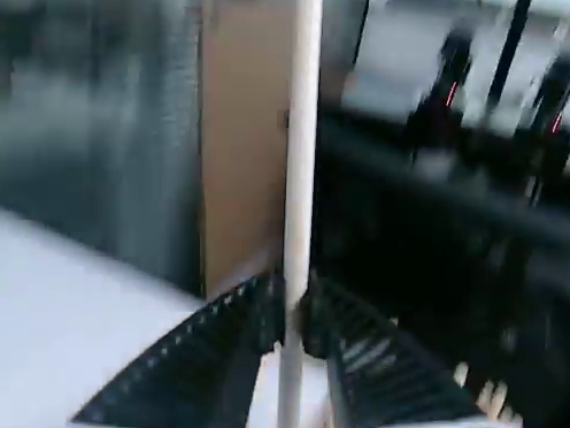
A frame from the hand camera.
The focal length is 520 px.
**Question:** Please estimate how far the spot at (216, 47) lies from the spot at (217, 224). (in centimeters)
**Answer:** Around 45.6 cm.

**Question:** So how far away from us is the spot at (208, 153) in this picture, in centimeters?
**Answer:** The spot at (208, 153) sits about 125.2 cm away.

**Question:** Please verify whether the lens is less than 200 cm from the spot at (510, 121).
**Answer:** yes

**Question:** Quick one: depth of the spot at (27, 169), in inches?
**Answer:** 37.4 in.

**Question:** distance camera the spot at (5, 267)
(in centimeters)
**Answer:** About 59.1 cm.

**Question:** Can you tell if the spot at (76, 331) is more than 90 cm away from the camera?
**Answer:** no

